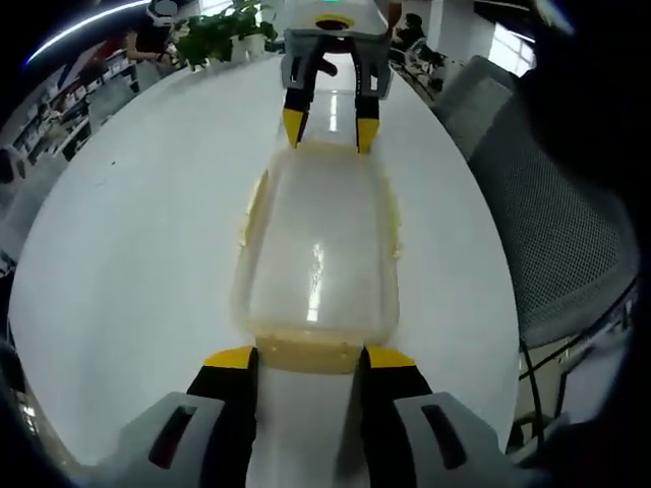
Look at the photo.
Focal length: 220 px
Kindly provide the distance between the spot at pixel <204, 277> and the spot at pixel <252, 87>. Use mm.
404 millimetres.
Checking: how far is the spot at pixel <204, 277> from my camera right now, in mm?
141 millimetres.
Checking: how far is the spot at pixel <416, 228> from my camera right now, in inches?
6.4 inches.
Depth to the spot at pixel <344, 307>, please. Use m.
0.123 metres.
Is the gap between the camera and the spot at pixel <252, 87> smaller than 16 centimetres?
No.
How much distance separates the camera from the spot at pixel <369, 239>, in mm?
147 millimetres.
